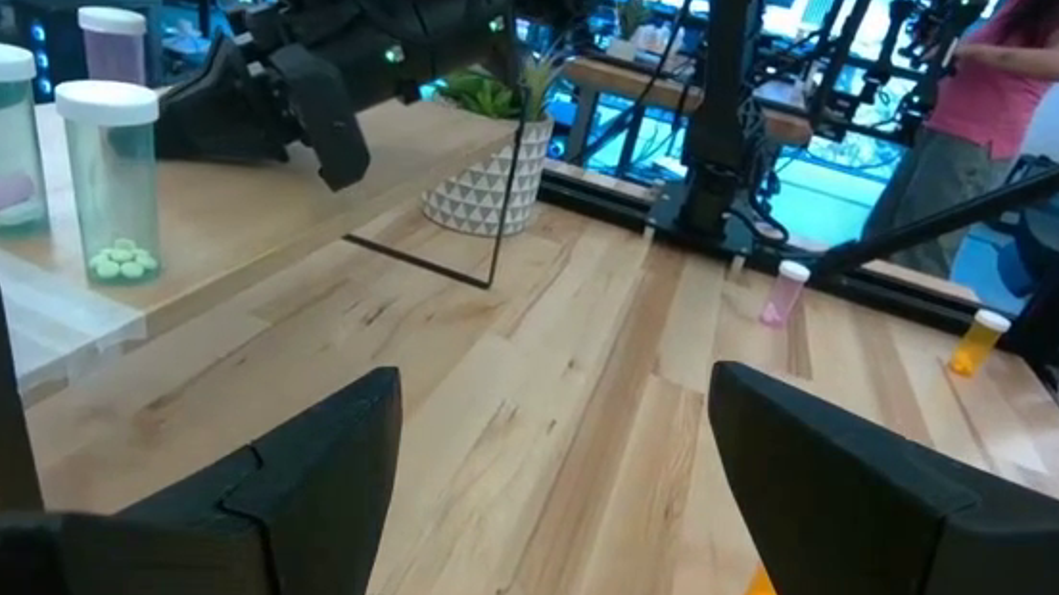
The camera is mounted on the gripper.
Prompt: Name the side of the pale green medicine bottle at pixel (110, 108) where the pink bottle at pixel (791, 277) is, left or right.
Response: Right.

Prompt: With col = 1 - int(2 * x / width), which index would the pale green medicine bottle at pixel (110, 108) get, column 0 or column 1?
Response: Column 1.

Prompt: To slide the pink bottle at pixel (791, 277) away from the centre of the photo, which side of it should you push on, left or right?
Response: Left.

Prompt: If a point cloud filter discards everything beyond a cutoff distance, which of the pink bottle at pixel (791, 277) or the pale green medicine bottle at pixel (110, 108) could survive while the other is cut?
Response: The pale green medicine bottle.

